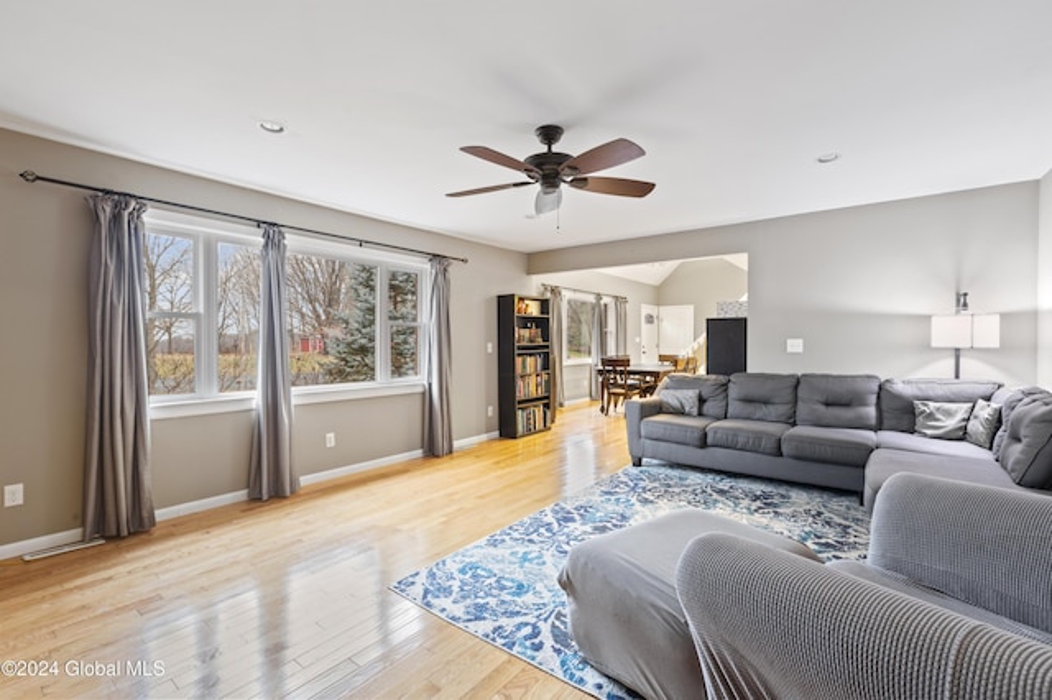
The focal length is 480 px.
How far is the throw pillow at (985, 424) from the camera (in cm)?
329.7
